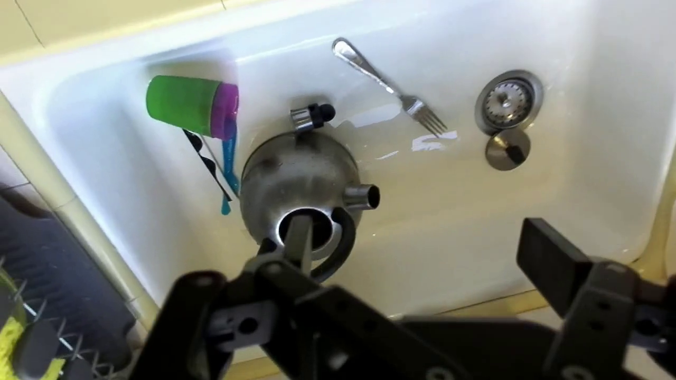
**Question:** Guess how far point x=70, y=266 is from the lens.
**Answer:** around 0.455m

**Question:** In this picture, how far from the camera is point x=67, y=200?
**Answer:** around 0.435m

**Question:** Under 2m from the camera, the sink @ x=464, y=211? Answer yes or no.
**Answer:** yes

**Question:** So how far away from us is the drain @ x=508, y=103 in this picture?
**Answer:** around 0.615m

**Question:** Say which is nearer to the lens: point x=299, y=344 or the metal cap @ x=502, y=149.
**Answer:** point x=299, y=344

**Question:** From where this photo was taken, how far away is point x=430, y=158?
**Answer:** around 0.645m

**Question:** Find the depth of point x=355, y=274.
**Answer:** around 0.718m

**Question:** The sink @ x=464, y=211 to the metal cap @ x=502, y=149, how far?
**Answer:** around 0.135m

